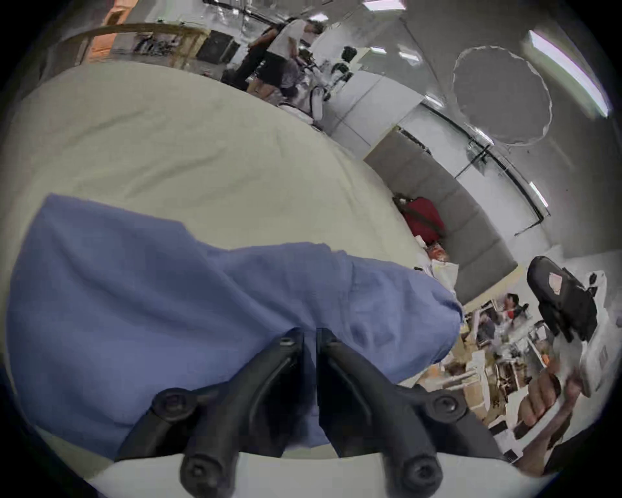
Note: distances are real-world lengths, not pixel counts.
est. distance the spot at pixel [312, 194] to the spot at pixel [462, 155]: 742 centimeters
distance from camera to the spot at pixel [328, 107]: 304 centimeters
the spot at pixel [312, 194] depth: 31 centimeters
the spot at pixel [202, 116] camera distance: 25 centimeters
the spot at pixel [447, 126] compared to the spot at pixel [372, 108], nearer: the spot at pixel [372, 108]
camera-nearest of the spot at pixel [462, 155] and the spot at pixel [278, 227]: the spot at pixel [278, 227]
